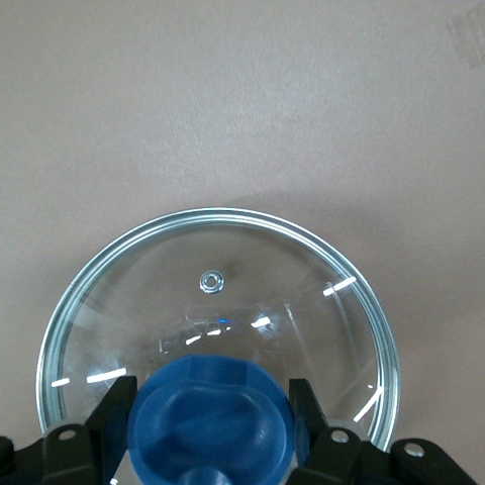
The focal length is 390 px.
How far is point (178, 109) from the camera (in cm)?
20.7
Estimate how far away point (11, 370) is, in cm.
22.7
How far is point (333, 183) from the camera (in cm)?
21.4
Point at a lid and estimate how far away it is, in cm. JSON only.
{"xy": [237, 283], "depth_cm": 21.5}
